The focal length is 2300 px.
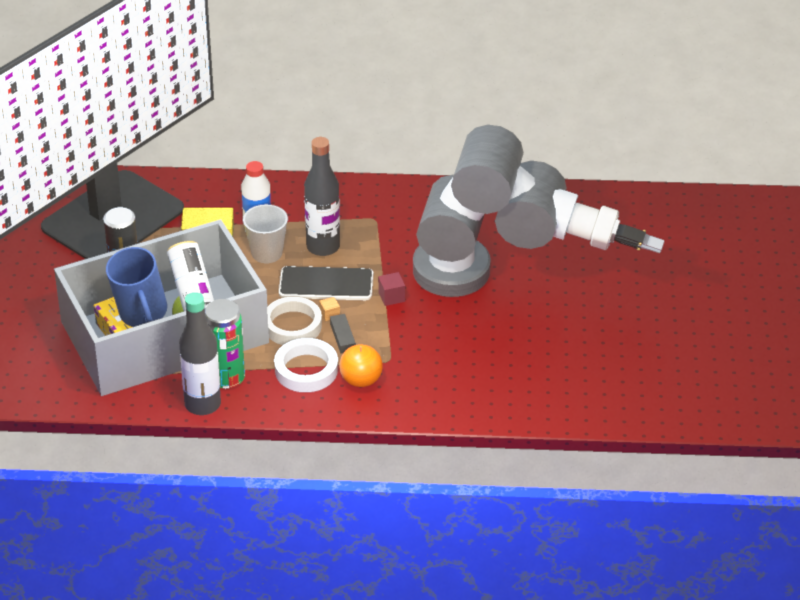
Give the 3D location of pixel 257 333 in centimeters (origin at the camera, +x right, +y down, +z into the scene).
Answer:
(-23.9, 5.6, 385.0)

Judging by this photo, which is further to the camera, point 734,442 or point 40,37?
point 40,37

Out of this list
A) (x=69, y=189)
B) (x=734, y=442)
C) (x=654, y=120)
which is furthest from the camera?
(x=654, y=120)

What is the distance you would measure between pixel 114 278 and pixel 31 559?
1.657 feet

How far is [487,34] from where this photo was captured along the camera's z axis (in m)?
5.965

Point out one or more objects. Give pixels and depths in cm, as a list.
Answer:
- block [342, 332]: 386.8 cm
- jar [227, 340]: 371.5 cm

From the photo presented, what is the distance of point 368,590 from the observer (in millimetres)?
3592

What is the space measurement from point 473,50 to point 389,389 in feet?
7.446

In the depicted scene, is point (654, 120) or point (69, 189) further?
point (654, 120)

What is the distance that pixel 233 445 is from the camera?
15.956 ft

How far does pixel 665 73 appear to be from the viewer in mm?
5841

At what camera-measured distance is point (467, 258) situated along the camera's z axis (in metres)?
3.951

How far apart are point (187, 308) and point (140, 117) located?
1.804ft

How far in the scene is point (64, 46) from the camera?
3.794m

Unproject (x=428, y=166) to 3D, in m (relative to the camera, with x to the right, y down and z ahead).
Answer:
(0.069, -0.323, 5.560)

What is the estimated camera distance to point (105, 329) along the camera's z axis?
3.867 meters

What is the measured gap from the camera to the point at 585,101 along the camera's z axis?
5.753 metres

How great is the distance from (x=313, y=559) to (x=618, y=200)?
3.262ft
